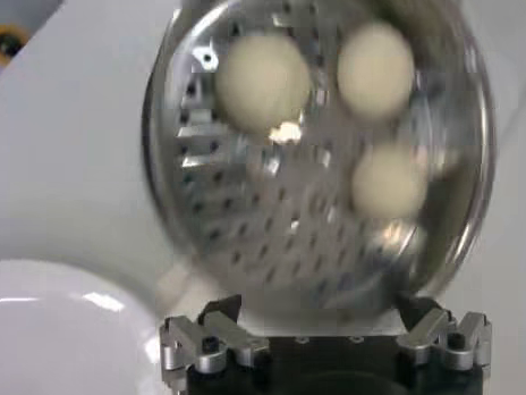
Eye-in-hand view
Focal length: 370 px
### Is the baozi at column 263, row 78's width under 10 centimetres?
yes

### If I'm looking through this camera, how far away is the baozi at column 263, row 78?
about 27.1 centimetres

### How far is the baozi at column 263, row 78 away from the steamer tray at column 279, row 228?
about 12.6 centimetres

